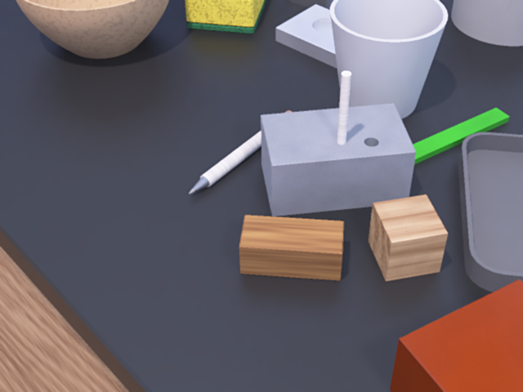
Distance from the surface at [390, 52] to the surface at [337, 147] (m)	0.091
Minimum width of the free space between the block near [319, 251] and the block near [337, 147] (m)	0.026
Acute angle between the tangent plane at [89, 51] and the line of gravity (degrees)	40
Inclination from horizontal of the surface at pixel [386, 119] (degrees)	0
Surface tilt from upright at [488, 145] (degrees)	2
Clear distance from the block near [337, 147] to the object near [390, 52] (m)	0.031
